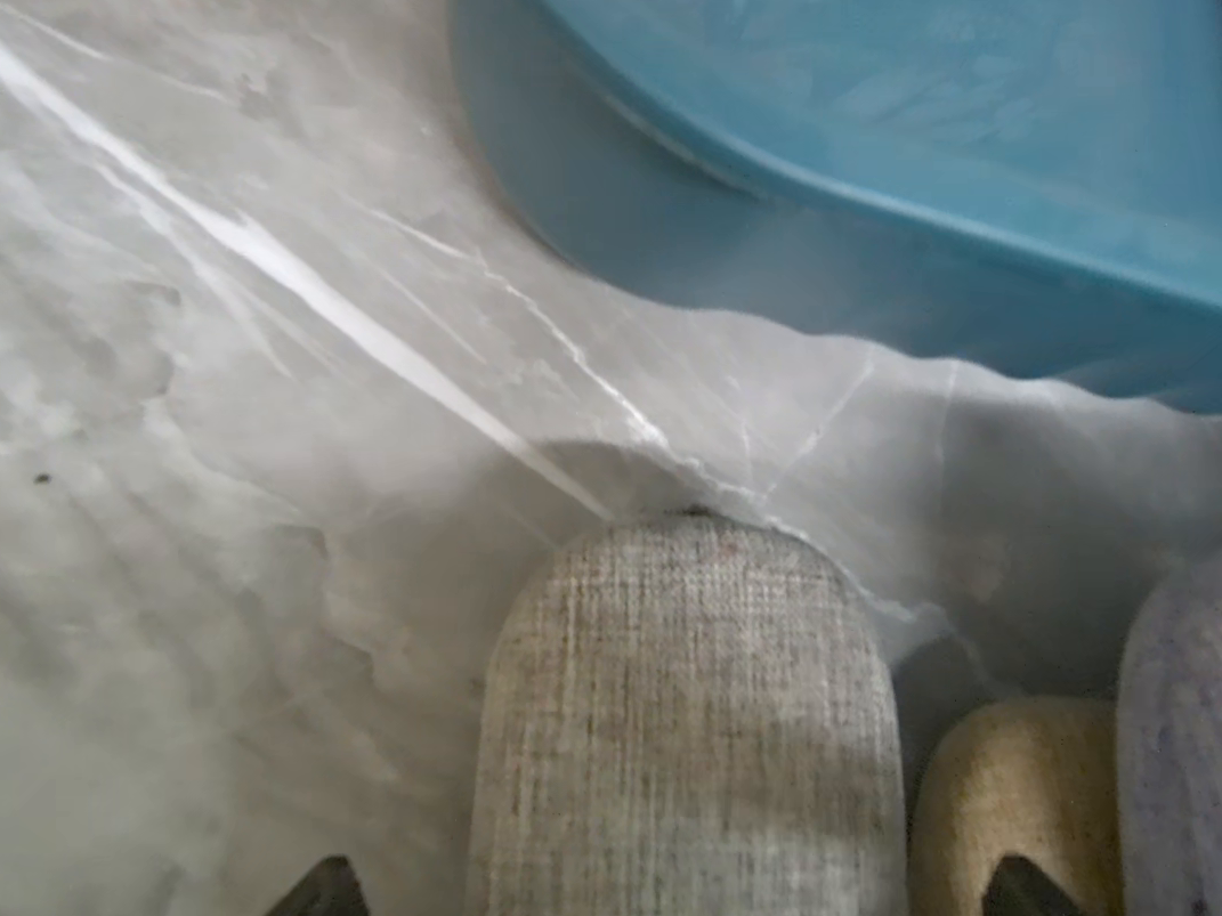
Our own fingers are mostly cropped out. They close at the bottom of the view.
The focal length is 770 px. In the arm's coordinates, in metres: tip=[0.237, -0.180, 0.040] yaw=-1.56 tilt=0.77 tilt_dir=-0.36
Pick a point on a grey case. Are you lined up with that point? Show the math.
Grey case: pixel (682, 743)
Going straight down, the gripper lands at: (671, 904)
Gap right in the picture: about -0.001 m
Gap up in the picture: about 0.019 m
Picture right, in the arm's axes = (cos(yaw), sin(yaw)) = (cos(-1.56), sin(-1.56)) = (0.011, -1.000)
Picture up, in the arm's axes = (-sin(yaw), cos(yaw)) = (1.000, 0.011)
Move = gap right * picture right + gap up * picture up = -0.001 * (0.011, -1.000) + 0.019 * (1.000, 0.011) = (0.019, 0.001) m
Goal = tip + move = (0.237, -0.180) + (0.019, 0.001) = (0.256, -0.179) m
Distance to move = sqrt(0.019^2 + 0.001^2) = 0.019 m
Lined up (within 0.02 m)? 0.019 < 0.02, so yes
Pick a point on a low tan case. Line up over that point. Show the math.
Low tan case: pixel (1004, 779)
Going straight down, the gripper lands at: (671, 904)
Gap right in the picture: about 0.057 m
Gap up in the picture: about 0.010 m
Picture right, in the arm's axes = (cos(yaw), sin(yaw)) = (cos(-1.56), sin(-1.56)) = (0.011, -1.000)
Picture up, in the arm's axes = (-sin(yaw), cos(yaw)) = (1.000, 0.011)
Move = gap right * picture right + gap up * picture up = 0.057 * (0.011, -1.000) + 0.010 * (1.000, 0.011) = (0.011, -0.057) m
Goal = tip + move = (0.237, -0.180) + (0.011, -0.057) = (0.248, -0.237) m
Distance to move = sqrt(0.011^2 + (-0.057)^2) = 0.058 m
Lined up already (within 0.02 m)? 0.058 >= 0.02, so no
